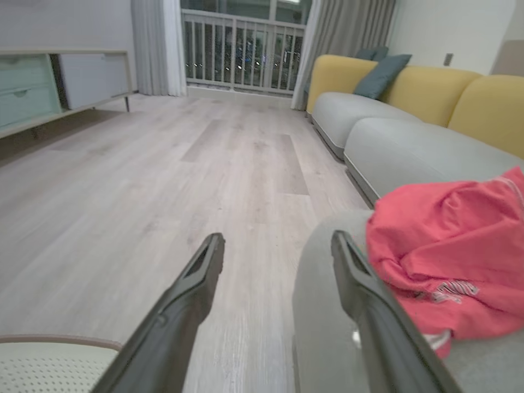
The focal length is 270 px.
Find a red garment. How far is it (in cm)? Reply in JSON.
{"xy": [483, 273], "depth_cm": 28.4}
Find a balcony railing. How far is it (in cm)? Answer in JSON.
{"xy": [243, 49], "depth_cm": 401.7}
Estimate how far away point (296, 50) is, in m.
4.039
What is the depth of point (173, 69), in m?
3.659
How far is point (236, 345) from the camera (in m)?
0.636
